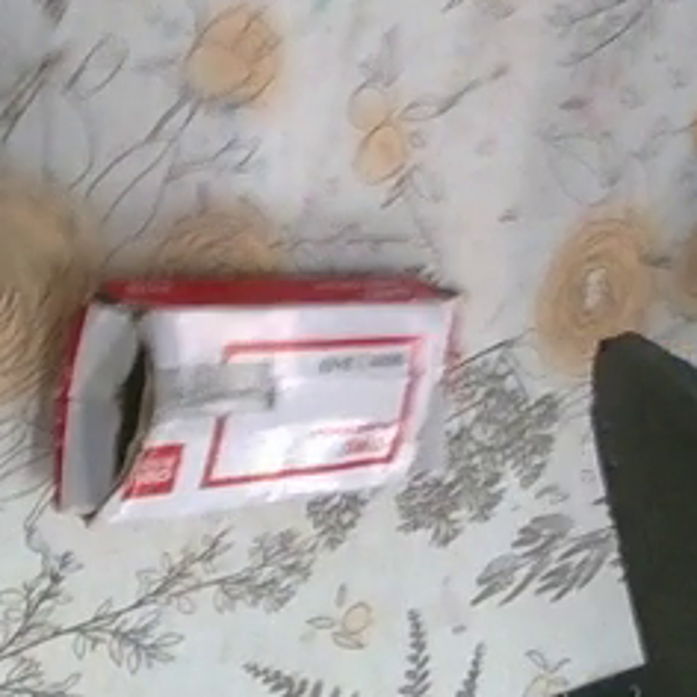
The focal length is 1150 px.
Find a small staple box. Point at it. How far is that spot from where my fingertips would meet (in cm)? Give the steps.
Where the fingertips would meet: at (276, 357), depth ≈ 14.9 cm
Small staple box: at (217, 391), depth ≈ 19.2 cm
Ahead = object depth - fingertip depth = 19.2 - 14.9 = 4.3 cm
Right of the fingertips ≈ -1.1 cm
Down from the fingertips ≈ 1.1 cm
Total distance = sqrt(ahead^2 + right^2 + down^2) = sqrt(4.3^2 + (-1.1)^2 + 1.1^2) = 4.6 cm
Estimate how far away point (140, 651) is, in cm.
21.6
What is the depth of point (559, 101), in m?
0.245
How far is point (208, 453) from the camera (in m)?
0.195
